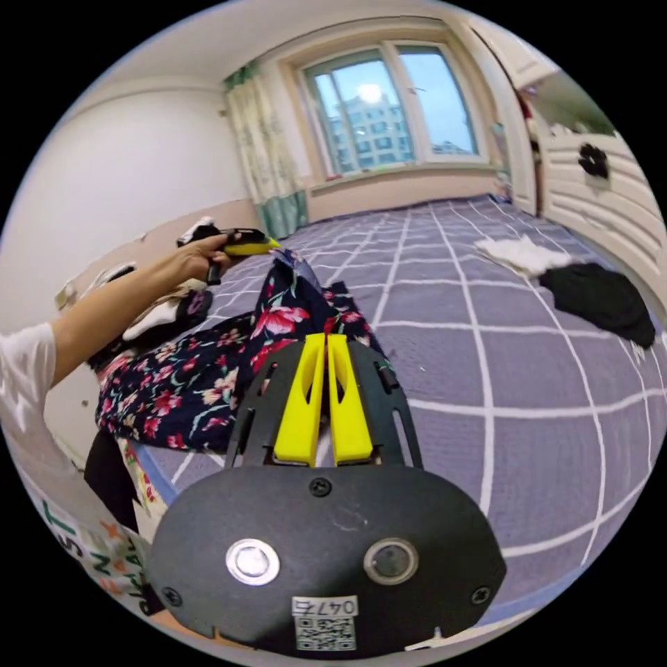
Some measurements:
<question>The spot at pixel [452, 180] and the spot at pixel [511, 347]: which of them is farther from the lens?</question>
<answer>spot at pixel [452, 180]</answer>
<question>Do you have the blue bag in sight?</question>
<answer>no</answer>
